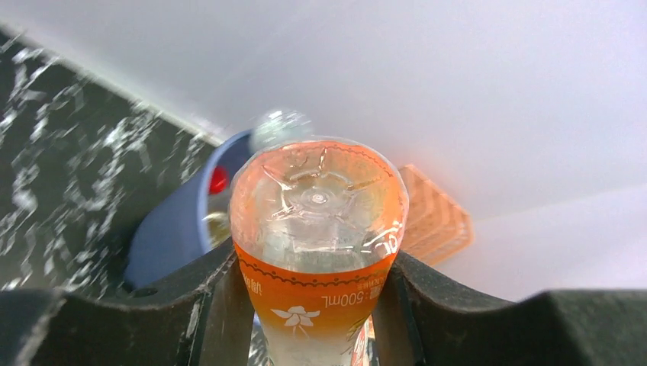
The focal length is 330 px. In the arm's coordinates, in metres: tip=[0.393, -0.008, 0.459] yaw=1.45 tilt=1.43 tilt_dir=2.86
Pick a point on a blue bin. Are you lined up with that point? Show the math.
Blue bin: at (172, 242)
Where the gripper would land if lowered straight down: (53, 308)
Gap right in the picture ≈ 0.054 m
Gap up in the picture ≈ 0.063 m
Picture right, in the arm's axes = (cos(yaw), sin(yaw)) = (cos(1.45), sin(1.45)) = (0.121, 0.993)
Picture up, in the arm's axes = (-sin(yaw), cos(yaw)) = (-0.993, 0.121)
Move = gap right * picture right + gap up * picture up = 0.054 * (0.121, 0.993) + 0.063 * (-0.993, 0.121) = (-0.056, 0.061) m
New position = tip + move = (0.393, -0.008) + (-0.056, 0.061) = (0.337, 0.053) m
Distance to move = sqrt((-0.056)^2 + 0.061^2) = 0.083 m
Lined up (within 0.02 m)? 0.083 >= 0.02, so no
